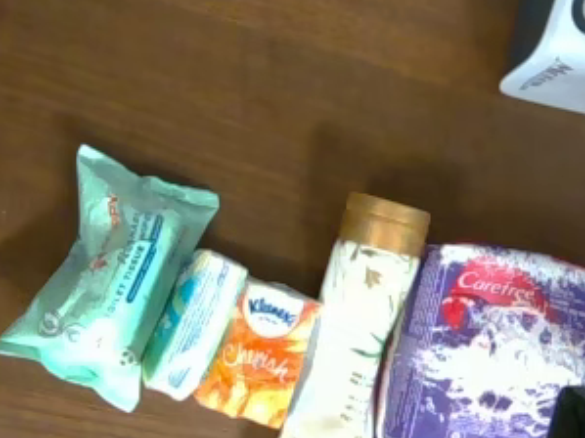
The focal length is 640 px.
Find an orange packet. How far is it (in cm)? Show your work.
Location: (257, 366)
Edge pixels: (236, 415), (285, 288)
Size in pixels = √((285 - 236)² + (415 - 288)²) = 136 px
Physical size ≈ 7.4 cm
Depth = focal length · physical size / size in pixels = 640 · 7.4 / 136 = 34.8 cm
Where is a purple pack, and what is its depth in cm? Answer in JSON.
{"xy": [517, 329], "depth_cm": 33.5}
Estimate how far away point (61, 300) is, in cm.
32.3
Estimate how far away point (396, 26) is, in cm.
40.2
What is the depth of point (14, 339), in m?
0.318
